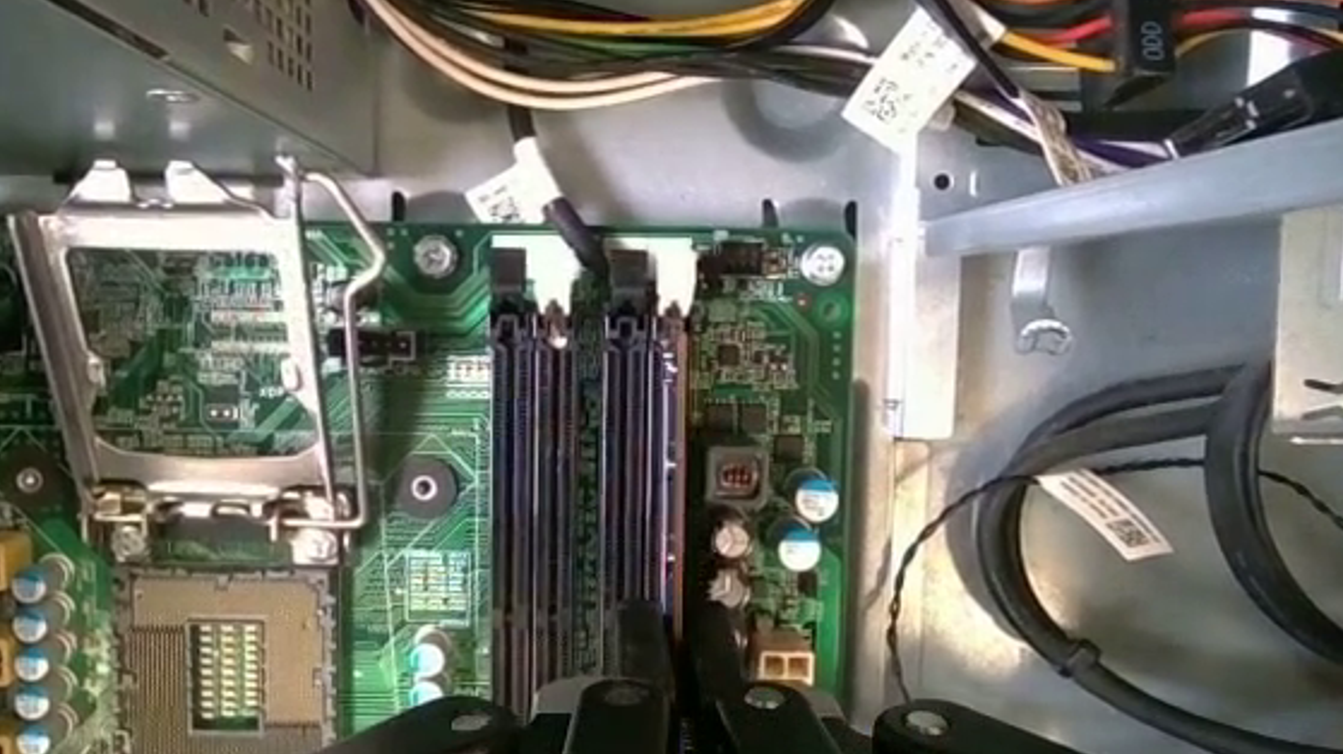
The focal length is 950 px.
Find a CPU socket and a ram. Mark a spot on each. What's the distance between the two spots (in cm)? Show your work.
CPU socket: at (198, 661), depth ~ 18.0 cm
Ram: at (671, 469), depth ~ 15.9 cm
Difference across the image ~ 9.7 cm
Depth difference = 18.0 - 15.9 = 2.1 cm
Total distance = sqrt(difference across the image**2 + depth difference**2) = sqrt(9.7**2 + 2.1**2) = 9.9 cm
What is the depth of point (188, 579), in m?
0.18
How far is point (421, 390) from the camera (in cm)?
17.7
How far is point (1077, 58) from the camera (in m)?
0.15
